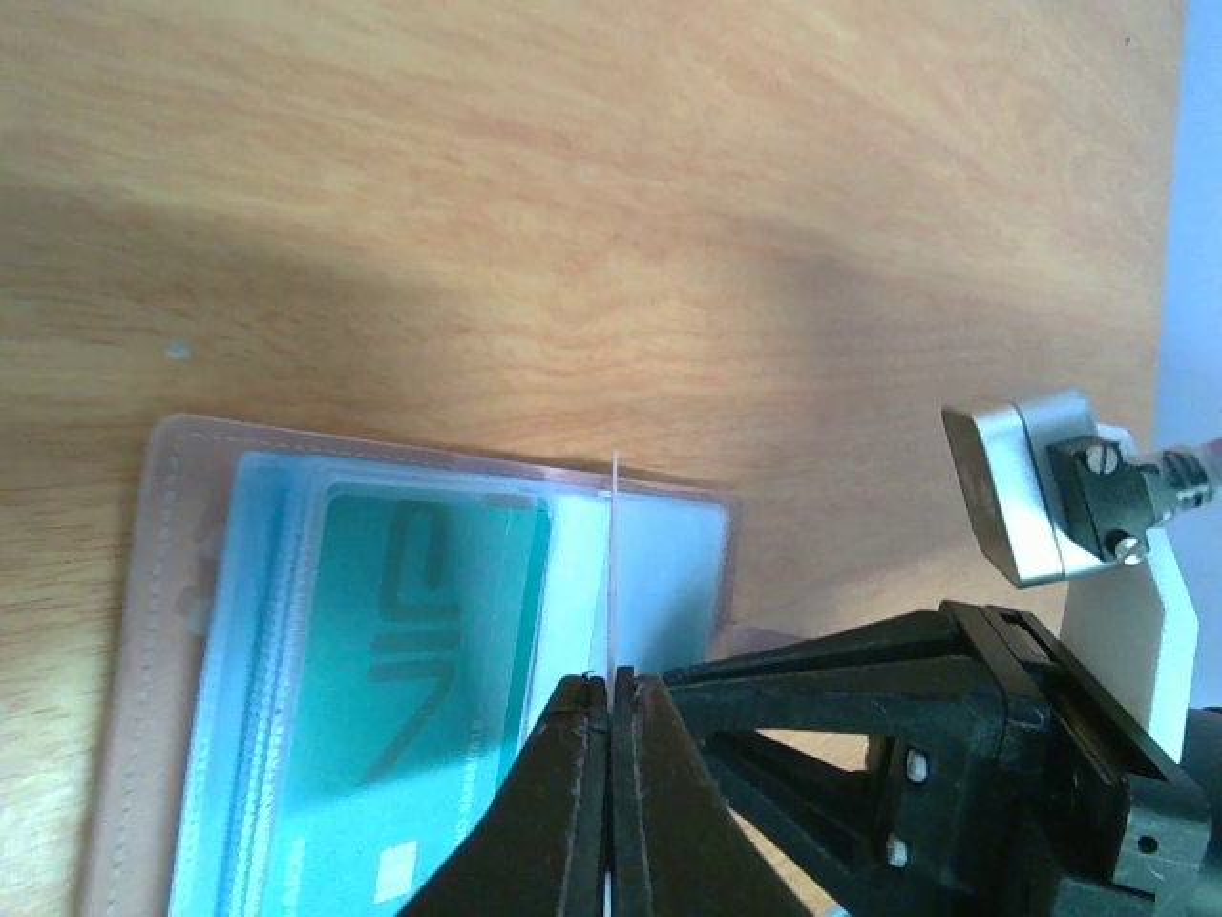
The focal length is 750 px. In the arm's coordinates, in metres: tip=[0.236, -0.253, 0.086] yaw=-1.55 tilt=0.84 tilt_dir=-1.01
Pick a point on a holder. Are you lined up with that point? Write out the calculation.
Holder: pixel (144, 631)
Spot straight below the gripper: (374, 613)
Error right in the picture ≈ -0.037 m
Error up in the picture ≈ 0.001 m
Picture right, in the arm's axes = (cos(yaw), sin(yaw)) = (cos(-1.55), sin(-1.55)) = (0.021, -1.000)
Picture up, in the arm's axes = (-sin(yaw), cos(yaw)) = (1.000, 0.021)
Move = error right · picture right + error up · picture up = -0.037 · (0.021, -1.000) + 0.001 · (1.000, 0.021) = (0.000, 0.037) m
Target = tip + move = (0.236, -0.253) + (0.000, 0.037) = (0.236, -0.216) m
Length of the move = √(0.000² + 0.037²) = 0.037 m
Lined up (within 0.02 m)? 0.037 ≥ 0.02, so no
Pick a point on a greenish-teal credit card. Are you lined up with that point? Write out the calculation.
Greenish-teal credit card: pixel (411, 671)
Spot straight below the gripper: (374, 613)
Error right in the picture ≈ 0.008 m
Error up in the picture ≈ -0.013 m
Picture right, in the arm's axes = (cos(yaw), sin(yaw)) = (cos(-1.55), sin(-1.55)) = (0.021, -1.000)
Picture up, in the arm's axes = (-sin(yaw), cos(yaw)) = (1.000, 0.021)
Move = error right · picture right + error up · picture up = 0.008 · (0.021, -1.000) + (-0.013) · (1.000, 0.021) = (-0.013, -0.008) m
Target = tip + move = (0.236, -0.253) + (-0.013, -0.008) = (0.223, -0.261) m
Length of the move = √((-0.013)² + (-0.008)²) = 0.015 m
Lined up (within 0.02 m)? 0.015 < 0.02, so yes
